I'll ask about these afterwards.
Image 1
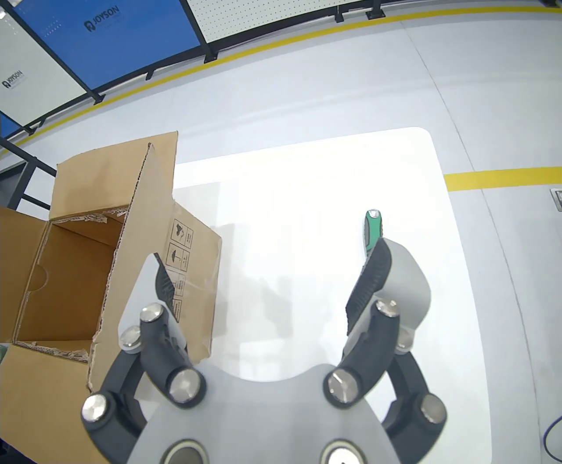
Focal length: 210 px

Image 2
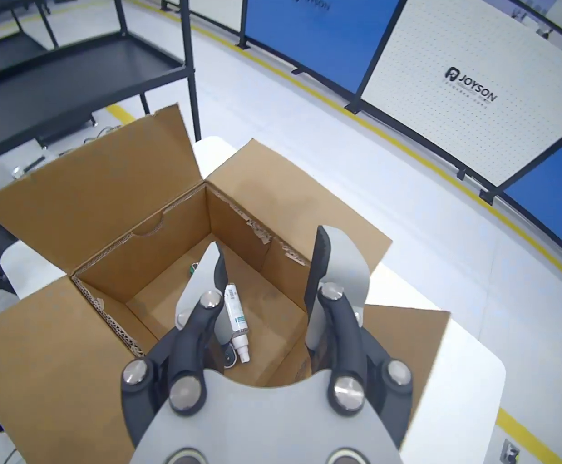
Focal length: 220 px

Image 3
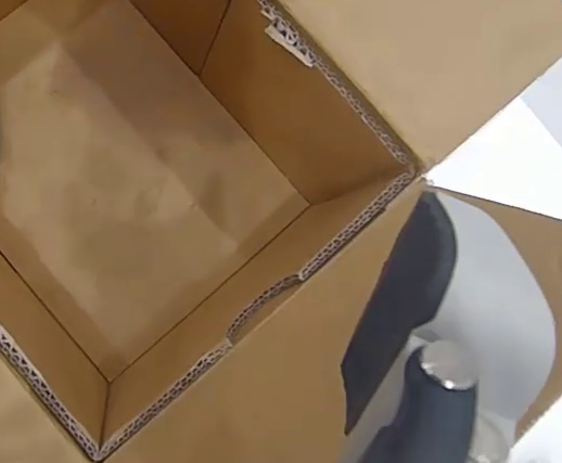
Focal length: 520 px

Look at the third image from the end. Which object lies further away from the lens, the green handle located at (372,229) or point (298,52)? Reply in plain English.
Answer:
My answer is point (298,52).
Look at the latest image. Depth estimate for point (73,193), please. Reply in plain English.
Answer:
Approximately 0.40 metres.
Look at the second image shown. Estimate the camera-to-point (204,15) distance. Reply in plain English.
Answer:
The depth is 2.35 metres.
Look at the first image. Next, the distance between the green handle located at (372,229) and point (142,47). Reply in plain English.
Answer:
Around 2.68 metres, point to point.
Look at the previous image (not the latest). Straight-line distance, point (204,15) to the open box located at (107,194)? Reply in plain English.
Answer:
approx 3.28 metres
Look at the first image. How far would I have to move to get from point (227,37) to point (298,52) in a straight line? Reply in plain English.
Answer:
Looks like 0.72 metres.
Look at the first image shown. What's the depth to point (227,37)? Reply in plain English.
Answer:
Around 1.83 metres.
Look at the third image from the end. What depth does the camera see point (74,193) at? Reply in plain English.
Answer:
I'd say 0.37 metres.
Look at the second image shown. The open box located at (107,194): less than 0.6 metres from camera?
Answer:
Yes.
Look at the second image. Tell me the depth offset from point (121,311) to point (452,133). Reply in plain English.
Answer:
Point (452,133) is 1.50 metres farther back.
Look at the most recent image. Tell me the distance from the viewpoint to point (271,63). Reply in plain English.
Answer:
Somewhere near 0.33 metres.
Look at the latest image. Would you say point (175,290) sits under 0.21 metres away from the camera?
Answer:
No.
